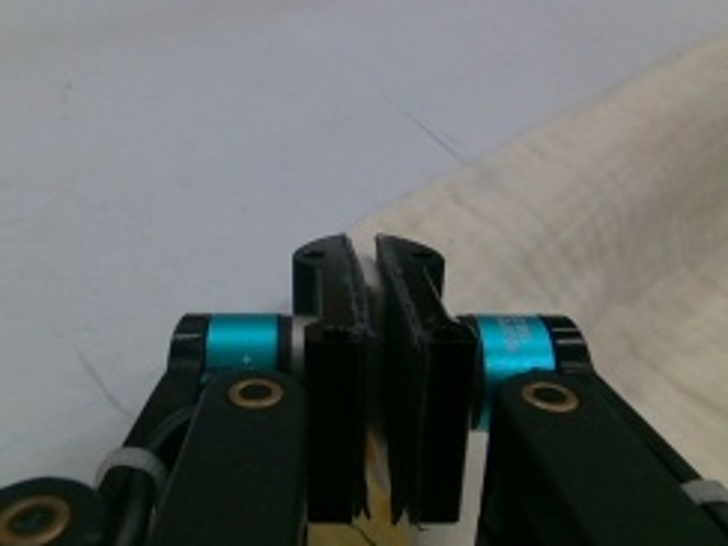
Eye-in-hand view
Q: Please report the distance between the lens and the cloth located at (678, 249). Use cm.
A: 21.6
Q: What's the spatial distance between the surface at (252, 198) and the cloth located at (678, 249) in cm?
A: 13.6
Q: What's farther from the viewpoint: the surface at (252, 198) or the surface at (314, 484)?
A: surface at (252, 198)
Q: How far are the surface at (314, 484) and the surface at (174, 216) from each other in cm?
A: 12.5
